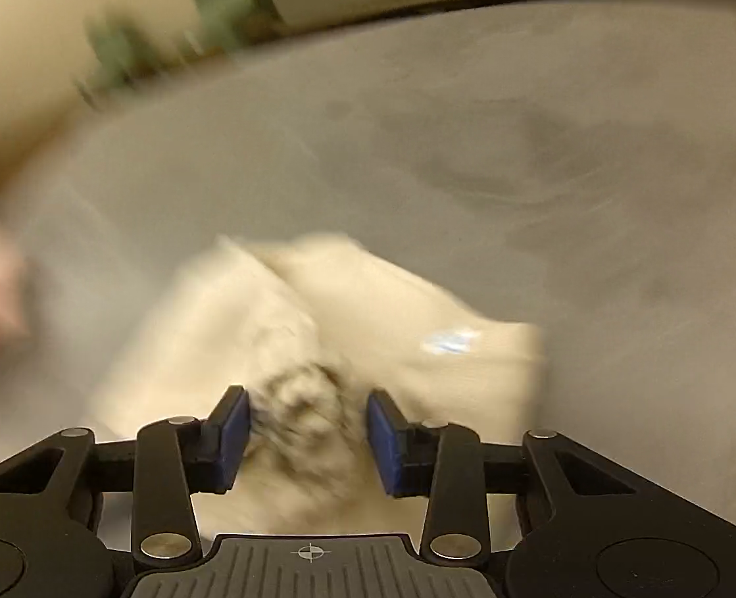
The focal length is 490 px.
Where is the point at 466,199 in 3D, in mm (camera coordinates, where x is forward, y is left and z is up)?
(255, -53, 53)

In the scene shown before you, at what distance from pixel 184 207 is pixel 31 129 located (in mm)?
3431

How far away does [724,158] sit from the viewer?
0.664ft

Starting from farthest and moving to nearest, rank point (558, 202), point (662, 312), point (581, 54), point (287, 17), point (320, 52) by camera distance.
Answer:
point (287, 17) → point (320, 52) → point (581, 54) → point (558, 202) → point (662, 312)

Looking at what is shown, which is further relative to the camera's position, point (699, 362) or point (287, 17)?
point (287, 17)

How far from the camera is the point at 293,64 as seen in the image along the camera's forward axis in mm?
463

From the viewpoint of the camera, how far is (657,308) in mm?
179

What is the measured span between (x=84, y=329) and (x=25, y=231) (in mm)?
330

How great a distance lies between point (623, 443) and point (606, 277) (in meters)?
0.07

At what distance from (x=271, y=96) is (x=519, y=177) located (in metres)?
0.28

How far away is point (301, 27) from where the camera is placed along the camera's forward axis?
1.33 m

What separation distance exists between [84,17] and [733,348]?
264.9 cm

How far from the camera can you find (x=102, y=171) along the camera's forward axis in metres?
0.51

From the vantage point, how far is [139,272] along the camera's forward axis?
0.34 meters

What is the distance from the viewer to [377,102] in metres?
0.35

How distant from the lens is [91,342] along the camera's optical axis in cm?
31.6

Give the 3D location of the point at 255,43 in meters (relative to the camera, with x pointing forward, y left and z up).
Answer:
(1.557, 0.385, 0.921)

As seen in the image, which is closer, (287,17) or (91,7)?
(287,17)

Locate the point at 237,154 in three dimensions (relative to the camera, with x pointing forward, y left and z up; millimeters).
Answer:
(386, 108, 122)

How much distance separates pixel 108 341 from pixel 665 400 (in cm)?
32.9

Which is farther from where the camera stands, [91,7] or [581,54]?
[91,7]

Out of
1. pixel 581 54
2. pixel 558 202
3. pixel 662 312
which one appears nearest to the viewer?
pixel 662 312

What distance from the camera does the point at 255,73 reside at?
0.49 metres
